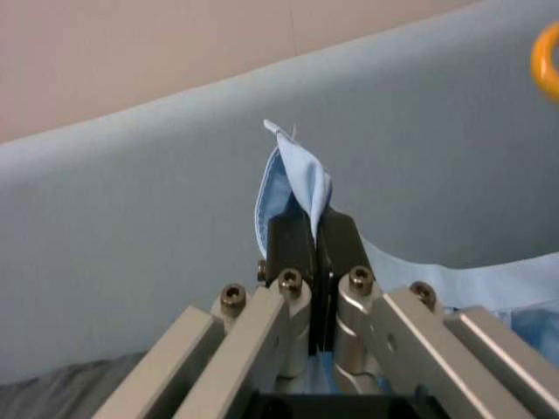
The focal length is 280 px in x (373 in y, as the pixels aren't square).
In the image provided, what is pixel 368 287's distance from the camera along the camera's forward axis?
9.1 cm

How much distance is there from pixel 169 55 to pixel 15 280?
0.440 metres

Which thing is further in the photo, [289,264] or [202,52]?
[202,52]

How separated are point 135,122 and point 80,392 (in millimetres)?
397

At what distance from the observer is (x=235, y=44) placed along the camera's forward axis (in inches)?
21.20

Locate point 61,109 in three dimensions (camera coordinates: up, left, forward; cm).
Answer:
(15.4, 43.3, 56.9)

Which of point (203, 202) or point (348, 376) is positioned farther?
point (203, 202)

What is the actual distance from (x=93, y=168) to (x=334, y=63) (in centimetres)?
43.4

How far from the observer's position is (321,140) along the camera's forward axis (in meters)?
0.477

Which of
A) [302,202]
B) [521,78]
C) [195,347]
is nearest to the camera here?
[195,347]

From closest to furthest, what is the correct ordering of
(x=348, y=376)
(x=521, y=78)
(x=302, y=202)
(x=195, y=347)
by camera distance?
(x=195, y=347) → (x=348, y=376) → (x=302, y=202) → (x=521, y=78)

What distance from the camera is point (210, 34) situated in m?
0.531

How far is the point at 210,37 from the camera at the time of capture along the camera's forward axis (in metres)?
0.533

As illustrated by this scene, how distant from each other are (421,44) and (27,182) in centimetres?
69.5

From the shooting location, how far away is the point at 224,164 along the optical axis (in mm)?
486

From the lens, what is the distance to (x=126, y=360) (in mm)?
580

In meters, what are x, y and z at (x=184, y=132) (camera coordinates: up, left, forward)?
(0.099, 0.153, 0.476)

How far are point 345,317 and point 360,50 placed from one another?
0.459m

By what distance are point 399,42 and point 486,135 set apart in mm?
191

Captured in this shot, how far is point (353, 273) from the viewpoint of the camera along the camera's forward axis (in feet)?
0.304

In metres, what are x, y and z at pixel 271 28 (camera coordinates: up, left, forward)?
(0.258, 0.009, 0.531)

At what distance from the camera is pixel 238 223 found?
51.3 centimetres

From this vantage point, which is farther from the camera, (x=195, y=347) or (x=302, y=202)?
(x=302, y=202)
